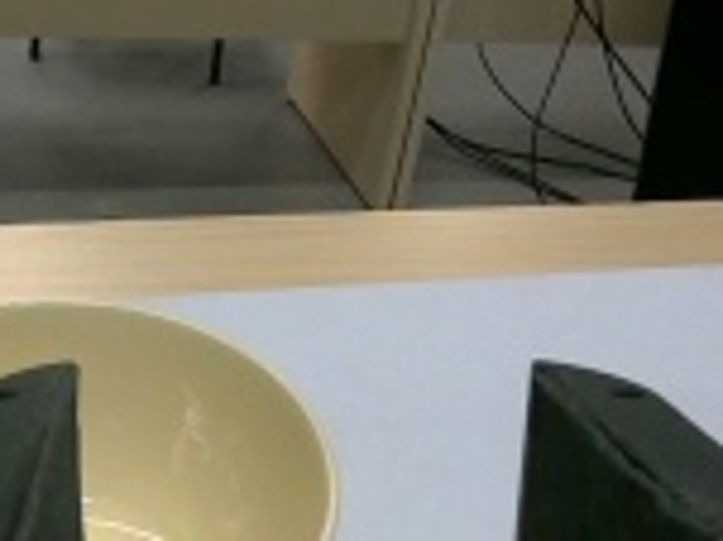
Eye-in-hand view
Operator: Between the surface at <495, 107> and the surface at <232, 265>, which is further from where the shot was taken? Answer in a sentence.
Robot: The farther one is the surface at <495, 107>.
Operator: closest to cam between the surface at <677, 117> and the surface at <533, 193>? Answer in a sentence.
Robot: That's the surface at <677, 117>.
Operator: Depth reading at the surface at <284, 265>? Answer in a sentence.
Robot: That's 0.47 m.
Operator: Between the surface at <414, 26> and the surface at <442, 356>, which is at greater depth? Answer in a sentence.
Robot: The more distant is the surface at <414, 26>.
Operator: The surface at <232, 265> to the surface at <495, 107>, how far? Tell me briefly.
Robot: Straight line: 2.06 m.
